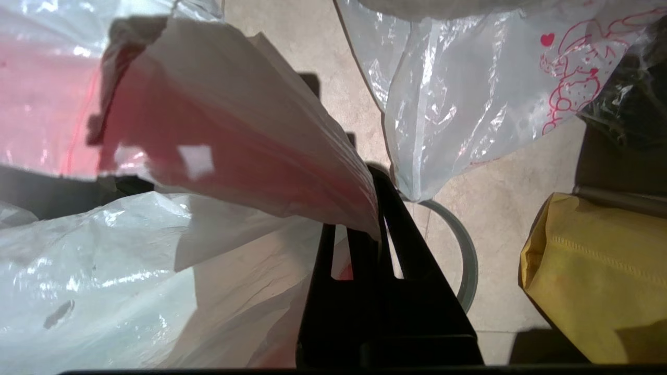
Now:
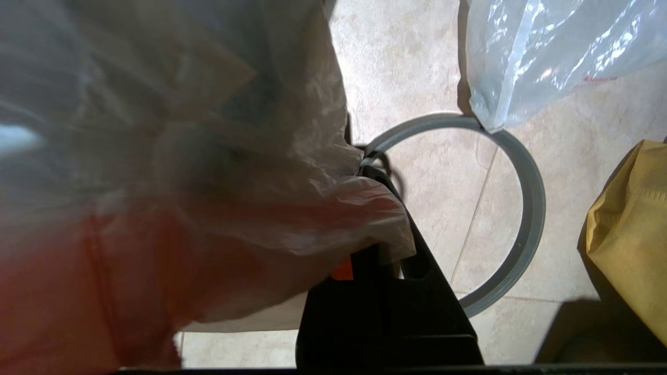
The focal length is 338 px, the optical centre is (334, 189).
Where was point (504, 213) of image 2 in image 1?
[447, 261]
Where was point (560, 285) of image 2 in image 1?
[510, 317]
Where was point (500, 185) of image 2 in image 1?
[438, 239]
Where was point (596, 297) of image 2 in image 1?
[547, 325]
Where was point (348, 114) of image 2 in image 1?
hidden
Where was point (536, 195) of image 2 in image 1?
[469, 245]
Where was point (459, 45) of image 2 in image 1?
[386, 141]
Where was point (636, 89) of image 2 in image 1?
[536, 155]
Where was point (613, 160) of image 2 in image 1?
[531, 211]
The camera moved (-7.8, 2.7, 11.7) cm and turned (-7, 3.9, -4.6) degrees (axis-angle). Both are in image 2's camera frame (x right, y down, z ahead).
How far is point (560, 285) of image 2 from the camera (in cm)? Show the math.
In image 1: (510, 317)
Lens distortion: small
Corrected for the turn = (510, 317) rotated by (7, -3.9, 4.6) degrees = (467, 280)
Shift in x = 467 − 560 = -93 px
Pixels from centre = 467 − 334 = 133 px
Depth = (focal length × move right − pixels from centre × move ahead) / shift = (338 × (-7.8) − 133 × 11.7) / (-93) = (-2636.4 − 1556.1) / (-93) = -4192.5 / (-93) = 45.1 cm
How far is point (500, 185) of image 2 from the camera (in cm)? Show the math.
In image 1: (438, 239)
Lens distortion: small
Corrected for the turn = (438, 239) rotated by (7, -3.9, 4.6) degrees = (410, 204)
Shift in x = 410 − 500 = -90 px
Pixels from centre = 410 − 334 = 76 px
Depth = (focal length × move right − pixels from centre × move ahead) / shift = (338 × (-7.8) − 76 × 11.7) / (-90) = (-2636.4 − 889.2) / (-90) = -3525.6 / (-90) = 39.2 cm
